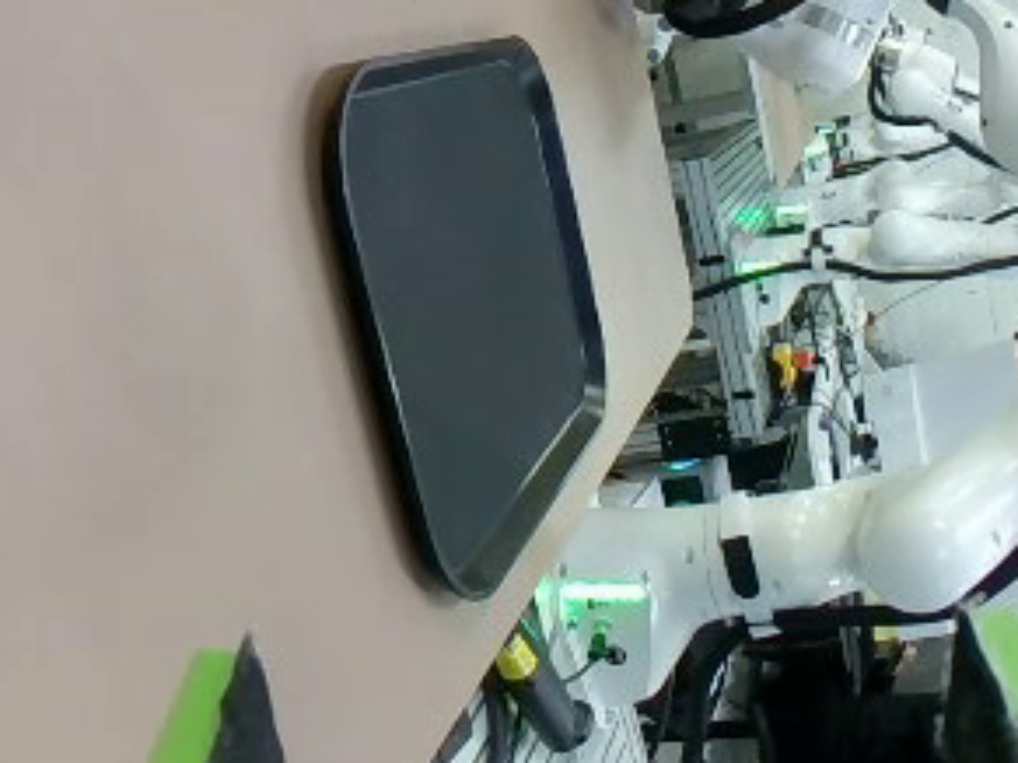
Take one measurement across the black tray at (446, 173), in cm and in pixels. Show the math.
True span ≈ 27.5 cm
Edges: (420, 55), (525, 541)
Span in pixels = √((525 − 420)² + (541 − 55)²) = 497 px
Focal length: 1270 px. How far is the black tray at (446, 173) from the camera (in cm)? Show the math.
Distance = focal length × true span / span in pixels = 1270 × 27.5 / 497 = 70.3 cm
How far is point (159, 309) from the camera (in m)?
0.409
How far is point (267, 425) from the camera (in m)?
0.469
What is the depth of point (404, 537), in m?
0.578
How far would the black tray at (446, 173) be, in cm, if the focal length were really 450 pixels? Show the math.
Distance = focal length × true span / span in pixels = 450 × 27.5 / 497 = 24.9 cm
